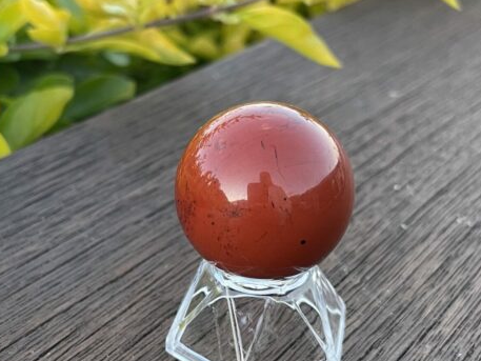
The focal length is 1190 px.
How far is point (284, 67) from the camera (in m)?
0.411
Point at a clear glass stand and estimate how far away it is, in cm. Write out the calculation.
Pixel: (259, 328)
Endpoints: (171, 328), (343, 331)
Size in the image = sqrt((343 - 171)**2 + (331 - 328)**2) = 172 px
Real size ~ 4.1 cm
Distance = focal length * real size / size in the image = 1190 * 4.1 / 172 = 28.4 cm
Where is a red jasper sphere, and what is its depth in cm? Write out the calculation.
Pixel: (263, 191)
Endpoints: (175, 184), (352, 197)
Size in the image = sqrt((352 - 175)**2 + (197 - 184)**2) = 177 px
Real size ~ 3.9 cm
Distance = focal length * real size / size in the image = 1190 * 3.9 / 177 = 26.2 cm
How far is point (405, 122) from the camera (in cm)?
37.6
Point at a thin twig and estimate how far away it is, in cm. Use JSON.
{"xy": [216, 7], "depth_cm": 36.8}
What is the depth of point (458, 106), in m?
0.389
